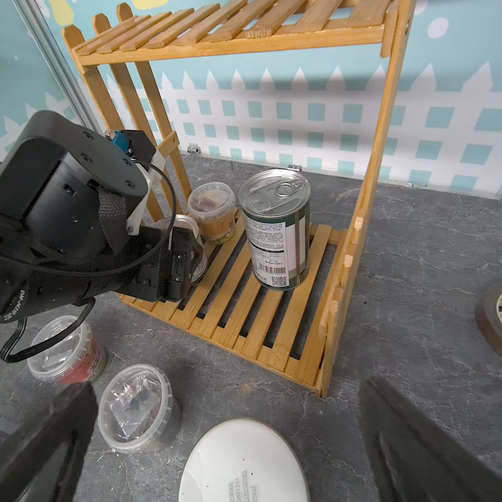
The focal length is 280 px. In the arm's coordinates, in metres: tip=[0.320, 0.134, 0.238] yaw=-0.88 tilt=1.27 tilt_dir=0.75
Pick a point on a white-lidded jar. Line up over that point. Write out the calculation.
White-lidded jar: pixel (243, 460)
Going straight down, the gripper lands at: (263, 476)
Offset right in the image ~ -0.013 m
Offset up in the image ~ 0.009 m
Image right, in the arm's axes = (cos(yaw), sin(yaw)) = (cos(-0.88), sin(-0.88)) = (0.637, -0.771)
Image up, in the arm's axes = (-sin(yaw), cos(yaw)) = (0.771, 0.637)
Move = offset right * image right + offset up * image up = -0.013 * (0.637, -0.771) + 0.009 * (0.771, 0.637) = (-0.001, 0.016) m
Target = tip + move = (0.320, 0.134) + (-0.001, 0.016) = (0.319, 0.150) m
Distance to move = sqrt((-0.001)**2 + 0.016**2) = 0.016 m
Already lined up (within 0.02 m)? 0.016 < 0.02, so yes
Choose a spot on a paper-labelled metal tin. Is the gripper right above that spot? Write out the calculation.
Paper-labelled metal tin: pixel (277, 230)
Going straight down, the gripper lands at: (263, 476)
Offset right in the image ~ 0.035 m
Offset up in the image ~ 0.189 m
Image right, in the arm's axes = (cos(yaw), sin(yaw)) = (cos(-0.88), sin(-0.88)) = (0.637, -0.771)
Image up, in the arm's axes = (-sin(yaw), cos(yaw)) = (0.771, 0.637)
Move = offset right * image right + offset up * image up = 0.035 * (0.637, -0.771) + 0.189 * (0.771, 0.637) = (0.168, 0.093) m
Target = tip + move = (0.320, 0.134) + (0.168, 0.093) = (0.488, 0.227) m
Distance to move = sqrt(0.168**2 + 0.093**2) = 0.192 m
Lined up (within 0.02 m)? 0.192 >= 0.02, so no
